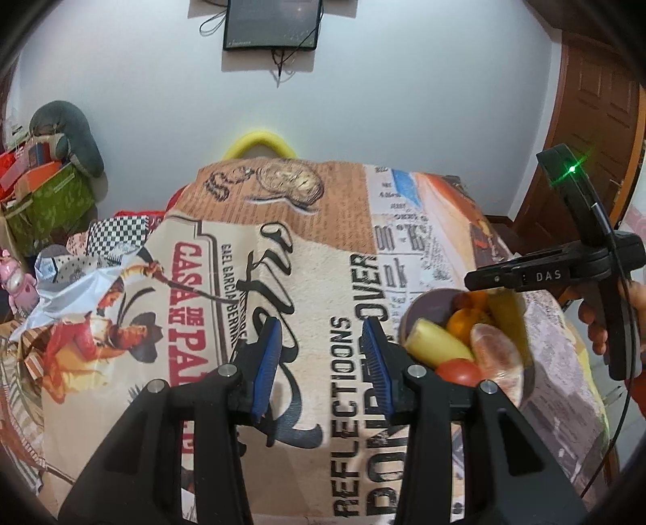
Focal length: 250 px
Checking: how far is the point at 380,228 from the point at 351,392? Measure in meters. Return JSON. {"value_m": 0.287}
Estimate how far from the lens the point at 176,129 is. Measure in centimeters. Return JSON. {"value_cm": 90.9}
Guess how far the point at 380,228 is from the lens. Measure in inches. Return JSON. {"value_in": 16.4}
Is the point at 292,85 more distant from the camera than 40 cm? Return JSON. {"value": true}
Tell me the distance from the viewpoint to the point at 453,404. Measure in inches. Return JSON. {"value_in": 2.4}
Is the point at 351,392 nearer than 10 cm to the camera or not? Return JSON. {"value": false}
